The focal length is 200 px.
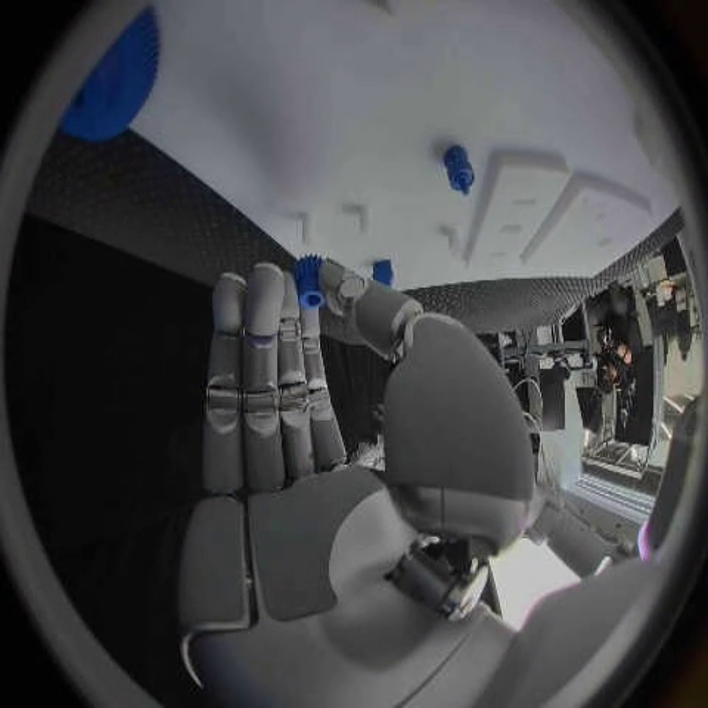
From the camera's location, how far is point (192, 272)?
177mm

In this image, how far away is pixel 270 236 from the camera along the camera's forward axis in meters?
0.148

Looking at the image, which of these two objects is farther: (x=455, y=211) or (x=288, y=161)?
(x=455, y=211)

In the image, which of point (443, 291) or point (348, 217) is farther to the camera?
point (443, 291)

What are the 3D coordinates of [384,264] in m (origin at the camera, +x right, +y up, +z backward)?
(0.035, 0.069, -0.183)

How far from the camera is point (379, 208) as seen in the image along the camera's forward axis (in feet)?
0.400

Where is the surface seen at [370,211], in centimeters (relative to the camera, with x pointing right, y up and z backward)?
(1.6, 8.0, -12.5)

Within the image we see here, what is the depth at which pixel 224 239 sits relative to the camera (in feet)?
0.464

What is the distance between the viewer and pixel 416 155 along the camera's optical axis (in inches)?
3.22

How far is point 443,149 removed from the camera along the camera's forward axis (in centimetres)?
7.6

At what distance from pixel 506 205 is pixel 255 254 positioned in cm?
20.8

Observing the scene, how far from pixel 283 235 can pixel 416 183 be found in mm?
103

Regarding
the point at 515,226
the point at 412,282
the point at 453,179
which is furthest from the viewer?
the point at 412,282

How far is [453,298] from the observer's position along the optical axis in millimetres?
284

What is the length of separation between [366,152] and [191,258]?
0.596ft

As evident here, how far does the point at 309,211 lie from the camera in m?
0.122
